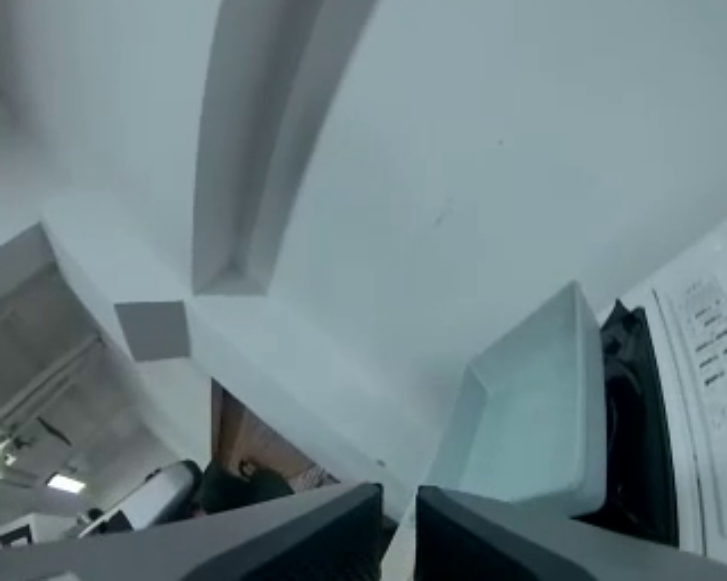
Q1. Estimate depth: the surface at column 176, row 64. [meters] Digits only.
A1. 0.528

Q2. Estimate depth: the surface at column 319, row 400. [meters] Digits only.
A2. 0.914

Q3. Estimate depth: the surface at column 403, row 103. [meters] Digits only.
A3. 0.535

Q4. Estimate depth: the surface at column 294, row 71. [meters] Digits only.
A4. 0.603

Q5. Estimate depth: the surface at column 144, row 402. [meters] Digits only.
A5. 3.124

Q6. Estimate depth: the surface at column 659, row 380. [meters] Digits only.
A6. 0.166

